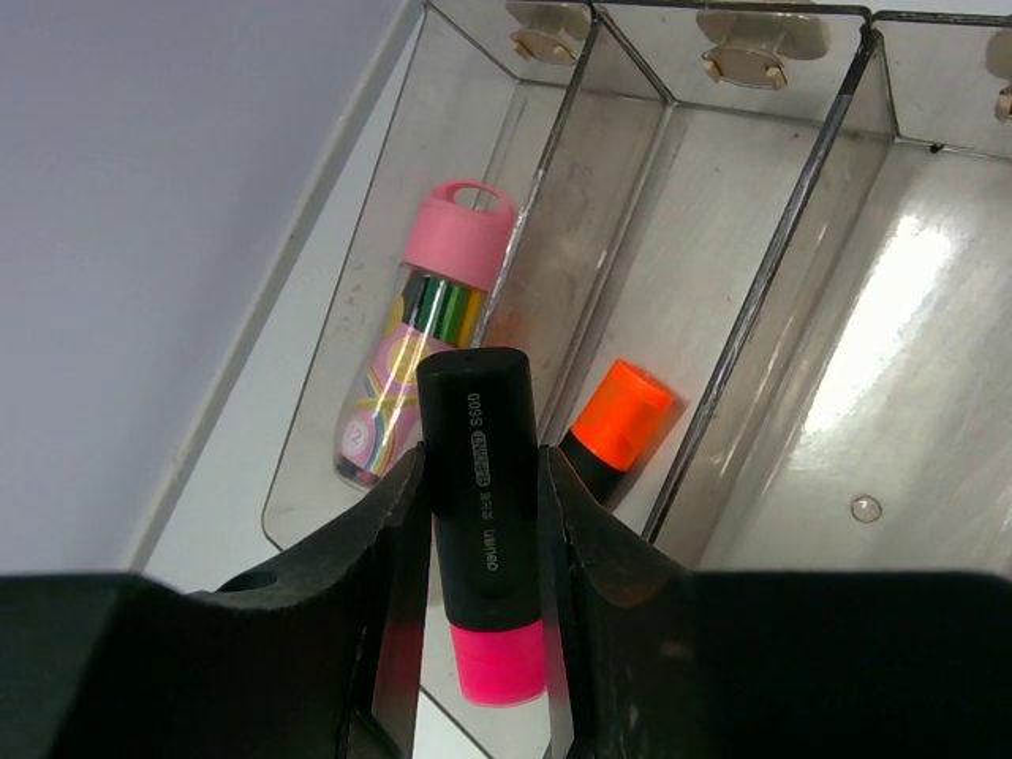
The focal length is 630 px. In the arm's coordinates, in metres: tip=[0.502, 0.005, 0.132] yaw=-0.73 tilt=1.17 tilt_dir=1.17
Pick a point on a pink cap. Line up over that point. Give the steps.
Pink cap: pixel (459, 241)
Going straight down, the gripper lands at: (658, 475)
Gap right in the image ~ -0.059 m
Gap up in the image ~ 0.092 m
Image right, in the arm's axes = (cos(yaw), sin(yaw)) = (cos(-0.73), sin(-0.73)) = (0.745, -0.667)
Image up, in the arm's axes = (-sin(yaw), cos(yaw)) = (0.667, 0.745)
Move = gap right * image right + gap up * image up = -0.059 * (0.745, -0.667) + 0.092 * (0.667, 0.745) = (0.017, 0.108) m
Goal = tip + move = (0.502, 0.005) + (0.017, 0.108) = (0.519, 0.113) m
Distance to move = sqrt(0.017**2 + 0.108**2) = 0.109 m
Lined up already (within 0.02 m)? 0.109 >= 0.02, so no
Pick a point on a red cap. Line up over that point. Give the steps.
Red cap: pixel (623, 415)
Going straight down, the gripper lands at: (658, 475)
Gap right in the image ~ -0.005 m
Gap up in the image ~ 0.021 m
Image right, in the arm's axes = (cos(yaw), sin(yaw)) = (cos(-0.73), sin(-0.73)) = (0.745, -0.667)
Image up, in the arm's axes = (-sin(yaw), cos(yaw)) = (0.667, 0.745)
Move = gap right * image right + gap up * image up = -0.005 * (0.745, -0.667) + 0.021 * (0.667, 0.745) = (0.010, 0.019) m
Goal = tip + move = (0.502, 0.005) + (0.010, 0.019) = (0.512, 0.024) m
Distance to move = sqrt(0.010**2 + 0.019**2) = 0.021 m
Lined up already (within 0.02 m)? 0.021 >= 0.02, so no
